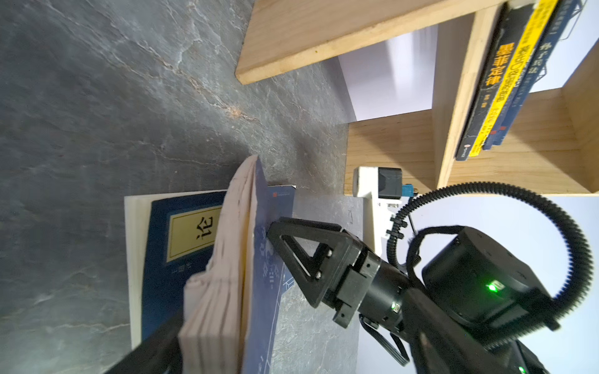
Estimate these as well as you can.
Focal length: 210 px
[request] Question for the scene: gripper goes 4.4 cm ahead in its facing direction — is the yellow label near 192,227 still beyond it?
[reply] Yes.
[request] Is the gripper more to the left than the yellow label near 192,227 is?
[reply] No.
